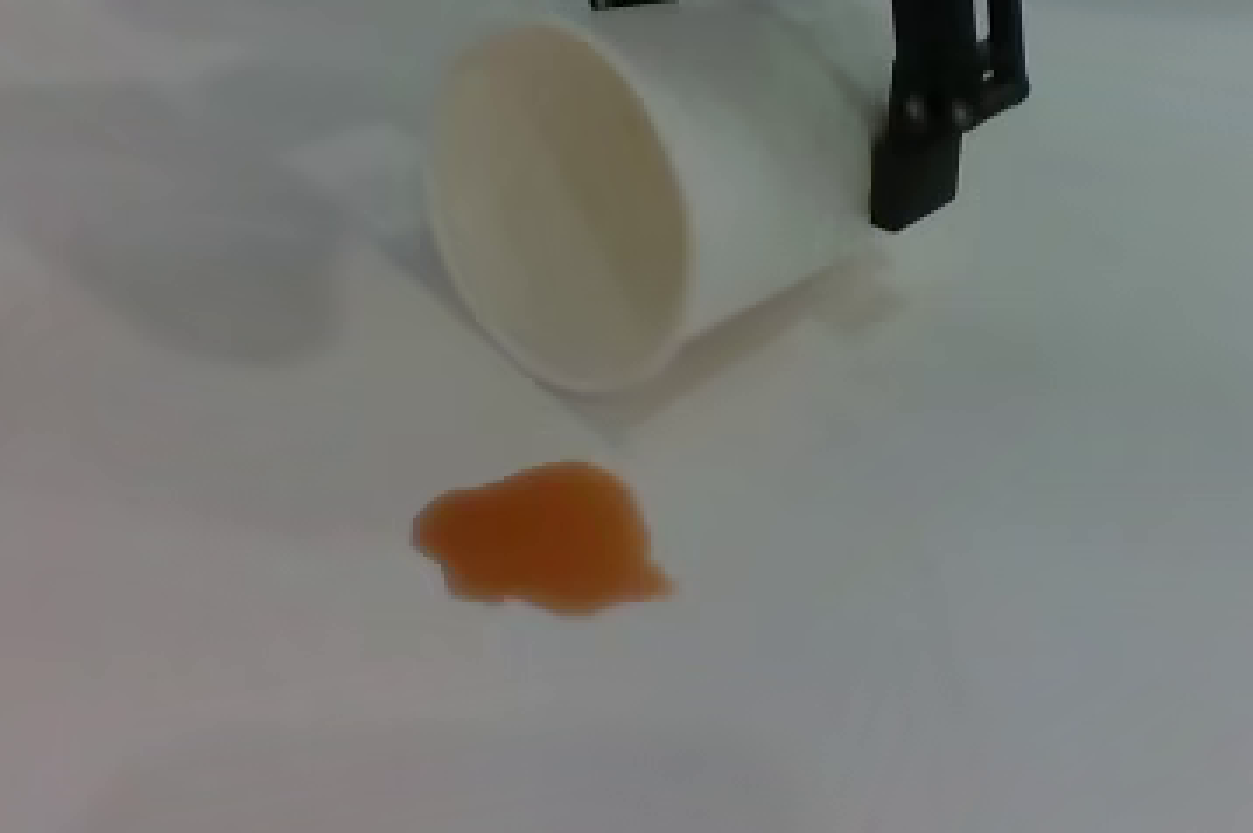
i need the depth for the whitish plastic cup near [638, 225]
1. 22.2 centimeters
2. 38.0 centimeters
2. 38.0 centimeters
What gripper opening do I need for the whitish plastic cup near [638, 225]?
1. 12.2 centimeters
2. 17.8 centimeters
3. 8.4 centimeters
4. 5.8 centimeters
3. 8.4 centimeters
